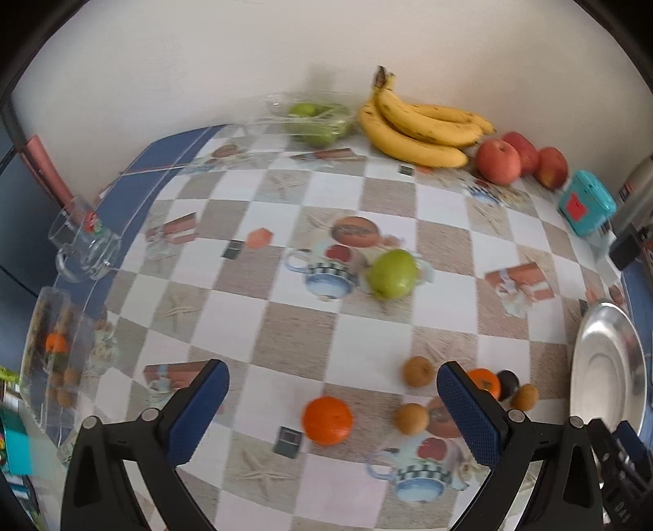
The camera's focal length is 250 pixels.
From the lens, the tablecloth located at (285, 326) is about 21.7 centimetres away.
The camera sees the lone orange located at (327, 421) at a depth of 15.3 centimetres.
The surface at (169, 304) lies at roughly 23.3 centimetres from the camera.
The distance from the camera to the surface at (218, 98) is 37.9 centimetres.
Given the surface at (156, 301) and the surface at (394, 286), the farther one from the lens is the surface at (156, 301).
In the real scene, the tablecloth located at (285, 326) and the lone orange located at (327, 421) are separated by 9.3 centimetres, point to point.
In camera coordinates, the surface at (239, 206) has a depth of 28.6 centimetres.
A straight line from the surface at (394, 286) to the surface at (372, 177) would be 17.1 centimetres long.
